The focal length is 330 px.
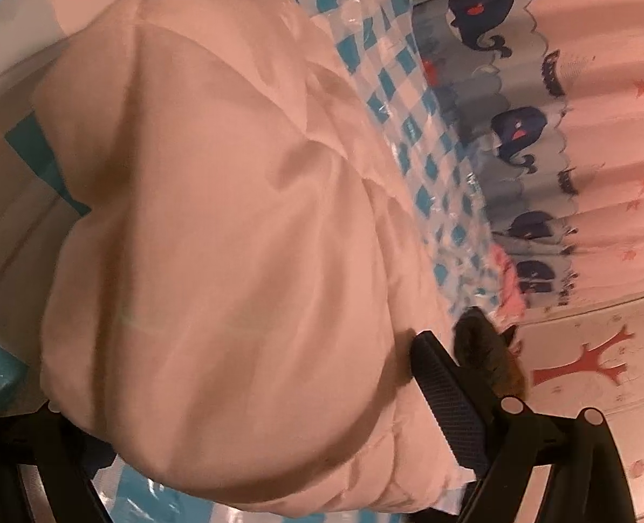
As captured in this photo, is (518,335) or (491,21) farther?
(518,335)

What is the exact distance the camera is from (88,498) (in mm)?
40

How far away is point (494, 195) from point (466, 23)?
63.0 centimetres

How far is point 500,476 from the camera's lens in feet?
0.175

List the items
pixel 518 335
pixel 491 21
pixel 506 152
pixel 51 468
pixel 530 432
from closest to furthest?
pixel 51 468, pixel 530 432, pixel 491 21, pixel 506 152, pixel 518 335

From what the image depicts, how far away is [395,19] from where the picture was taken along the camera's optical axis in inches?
22.59

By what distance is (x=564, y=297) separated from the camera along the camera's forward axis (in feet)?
4.702

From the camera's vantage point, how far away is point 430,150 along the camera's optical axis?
0.688m

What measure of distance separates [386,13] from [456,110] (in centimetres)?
53.1

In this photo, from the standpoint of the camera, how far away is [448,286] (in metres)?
0.672

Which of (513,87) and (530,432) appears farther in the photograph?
(513,87)

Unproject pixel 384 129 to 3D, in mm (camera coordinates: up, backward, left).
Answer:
(217, -520, -108)

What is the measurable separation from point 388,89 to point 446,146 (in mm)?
280

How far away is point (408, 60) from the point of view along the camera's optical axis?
2.021 feet

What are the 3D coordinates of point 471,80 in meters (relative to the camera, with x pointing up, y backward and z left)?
(0.550, -0.859, -0.484)

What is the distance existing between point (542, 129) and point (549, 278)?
0.828 meters

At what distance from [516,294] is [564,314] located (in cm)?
47.7

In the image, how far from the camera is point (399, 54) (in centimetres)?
59.0

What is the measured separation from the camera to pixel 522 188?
3.484 feet

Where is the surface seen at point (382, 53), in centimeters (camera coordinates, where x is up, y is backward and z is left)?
(39.0, -54.1, -12.7)

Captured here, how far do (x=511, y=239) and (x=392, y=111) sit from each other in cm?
102.4

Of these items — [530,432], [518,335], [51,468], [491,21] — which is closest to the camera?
[51,468]

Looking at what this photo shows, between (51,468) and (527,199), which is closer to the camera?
(51,468)
